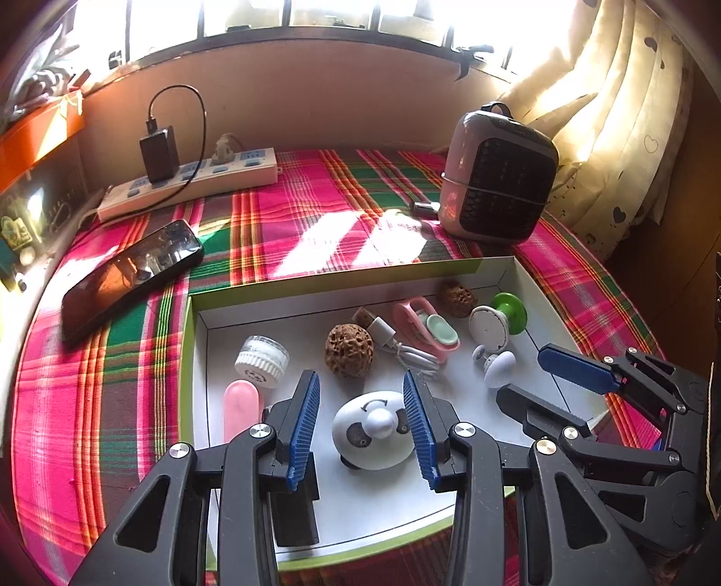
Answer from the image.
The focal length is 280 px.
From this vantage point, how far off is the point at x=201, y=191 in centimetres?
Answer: 27.2 centimeters
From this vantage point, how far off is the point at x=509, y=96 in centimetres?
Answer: 33.2 centimeters
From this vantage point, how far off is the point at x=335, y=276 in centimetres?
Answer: 16.6 centimeters
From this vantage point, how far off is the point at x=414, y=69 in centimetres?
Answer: 33.3 centimeters
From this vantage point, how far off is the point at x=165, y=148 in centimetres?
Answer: 22.9 centimeters
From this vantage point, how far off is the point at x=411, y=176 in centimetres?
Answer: 36.3 centimeters
